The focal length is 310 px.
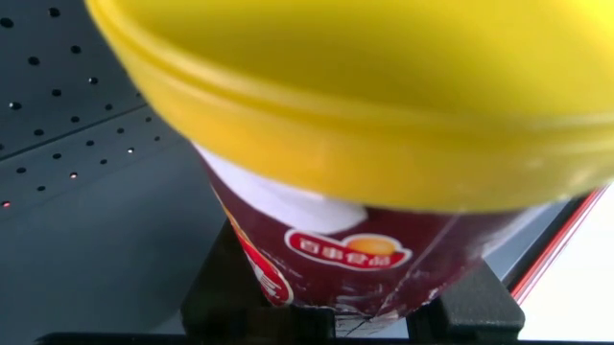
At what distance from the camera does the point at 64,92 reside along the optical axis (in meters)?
0.215

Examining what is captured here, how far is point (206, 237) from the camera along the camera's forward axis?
0.249 meters

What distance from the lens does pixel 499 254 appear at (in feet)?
0.856

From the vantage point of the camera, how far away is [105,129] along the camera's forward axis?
9.78 inches

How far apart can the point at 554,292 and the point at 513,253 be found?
0.171 ft

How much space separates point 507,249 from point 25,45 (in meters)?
0.377

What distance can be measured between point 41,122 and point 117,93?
5.3 cm

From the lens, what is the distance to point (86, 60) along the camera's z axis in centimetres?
21.1

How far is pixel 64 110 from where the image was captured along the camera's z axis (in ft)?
0.728

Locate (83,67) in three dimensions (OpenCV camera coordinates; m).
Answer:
(-0.153, -0.075, 0.213)

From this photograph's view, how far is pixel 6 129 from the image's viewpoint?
0.206 m

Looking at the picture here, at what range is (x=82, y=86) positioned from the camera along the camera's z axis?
0.220 m

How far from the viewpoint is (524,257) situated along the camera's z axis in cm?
26.8

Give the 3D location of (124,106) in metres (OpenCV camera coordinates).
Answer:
(-0.146, -0.056, 0.248)

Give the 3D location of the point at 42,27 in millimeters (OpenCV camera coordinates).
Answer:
(-158, -90, 186)
